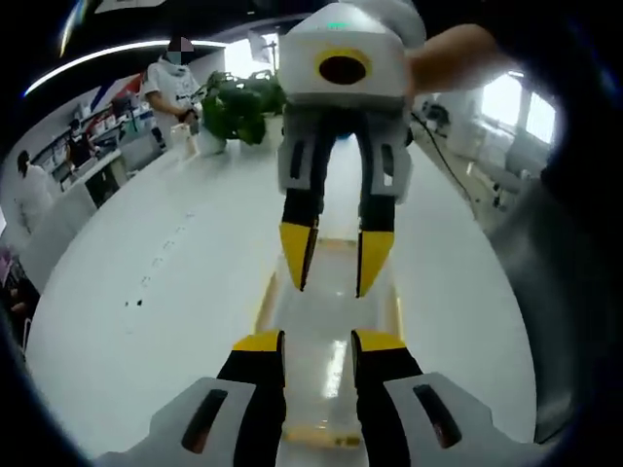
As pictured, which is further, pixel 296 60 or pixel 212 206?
pixel 212 206

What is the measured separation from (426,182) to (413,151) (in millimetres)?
239

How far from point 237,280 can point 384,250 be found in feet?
0.665

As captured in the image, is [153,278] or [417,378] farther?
[153,278]

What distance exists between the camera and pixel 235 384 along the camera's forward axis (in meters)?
0.056

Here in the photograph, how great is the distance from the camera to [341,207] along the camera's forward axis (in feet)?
1.220

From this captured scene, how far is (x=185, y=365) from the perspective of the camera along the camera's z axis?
0.161m

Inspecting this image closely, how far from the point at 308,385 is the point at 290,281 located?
0.430 feet

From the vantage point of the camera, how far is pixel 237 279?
256 mm

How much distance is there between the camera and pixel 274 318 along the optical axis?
0.217 m

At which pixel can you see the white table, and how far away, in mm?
(175, 282), 246 mm

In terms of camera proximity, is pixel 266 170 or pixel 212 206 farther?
pixel 266 170

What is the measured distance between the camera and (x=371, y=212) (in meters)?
0.132

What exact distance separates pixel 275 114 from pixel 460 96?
3863 millimetres

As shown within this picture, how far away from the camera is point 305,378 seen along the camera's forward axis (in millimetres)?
166

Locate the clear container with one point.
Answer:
(326,321)

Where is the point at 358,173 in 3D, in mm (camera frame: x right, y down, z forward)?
(99, -144, 476)

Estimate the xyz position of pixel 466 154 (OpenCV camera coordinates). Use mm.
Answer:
(2641, -1402, 2745)

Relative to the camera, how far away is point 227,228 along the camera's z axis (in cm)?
33.5
